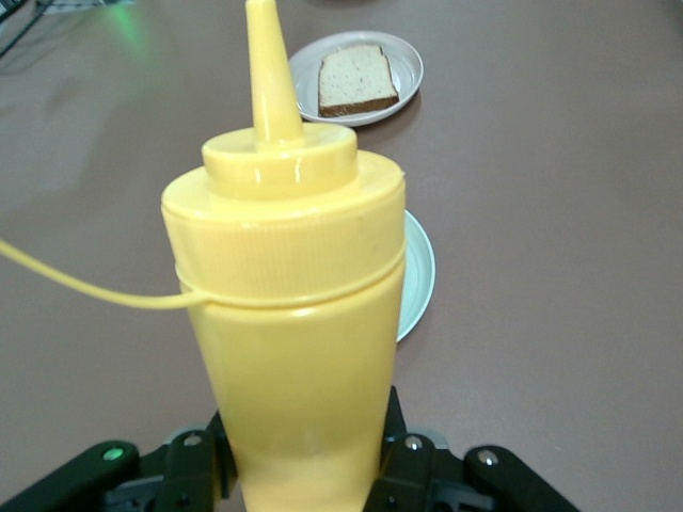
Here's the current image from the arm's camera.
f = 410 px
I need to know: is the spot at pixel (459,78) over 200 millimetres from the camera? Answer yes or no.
yes

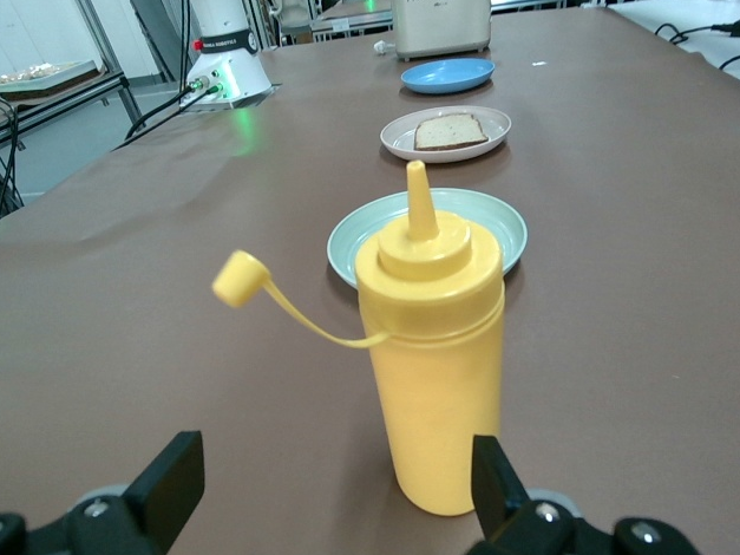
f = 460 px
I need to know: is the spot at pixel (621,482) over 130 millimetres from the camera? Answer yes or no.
yes

